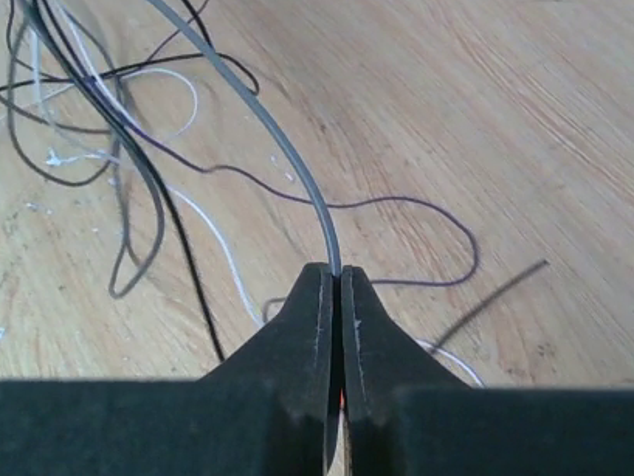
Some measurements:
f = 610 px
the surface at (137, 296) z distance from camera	35.1 cm.
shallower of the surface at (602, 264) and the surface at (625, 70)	The surface at (602, 264).
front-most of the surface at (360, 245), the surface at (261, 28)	The surface at (360, 245).
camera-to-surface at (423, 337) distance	32.7 cm.
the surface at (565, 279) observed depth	33.4 cm.
